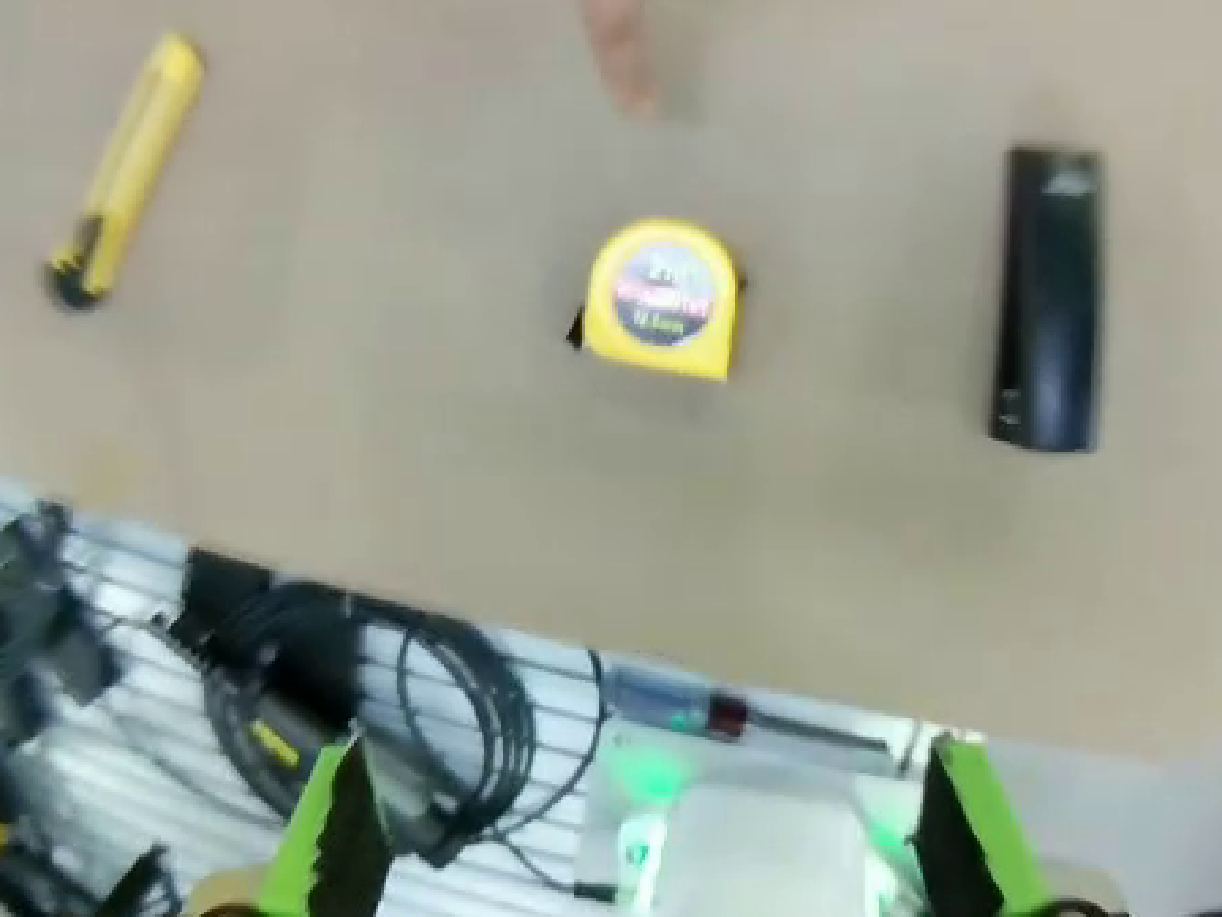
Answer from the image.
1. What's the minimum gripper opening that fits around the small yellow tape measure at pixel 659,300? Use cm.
5.9 centimetres.
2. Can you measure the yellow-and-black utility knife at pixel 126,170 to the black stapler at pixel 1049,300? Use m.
0.406 metres.
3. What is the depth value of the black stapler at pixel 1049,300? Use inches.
13.3 inches.
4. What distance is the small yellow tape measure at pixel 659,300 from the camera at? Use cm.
38.0 centimetres.
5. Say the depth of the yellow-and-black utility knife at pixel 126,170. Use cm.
41.1 centimetres.
